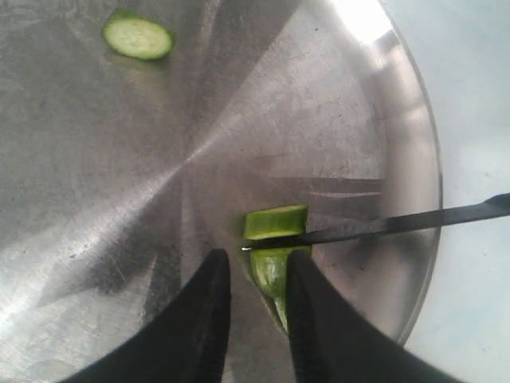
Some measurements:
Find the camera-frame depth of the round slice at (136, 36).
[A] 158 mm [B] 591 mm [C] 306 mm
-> [A] 158 mm
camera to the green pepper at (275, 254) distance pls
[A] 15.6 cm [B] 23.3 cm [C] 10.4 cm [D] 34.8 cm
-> [A] 15.6 cm
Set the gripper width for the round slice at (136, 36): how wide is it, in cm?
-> 1.7 cm
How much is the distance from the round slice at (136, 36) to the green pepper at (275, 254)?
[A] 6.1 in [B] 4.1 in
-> [B] 4.1 in
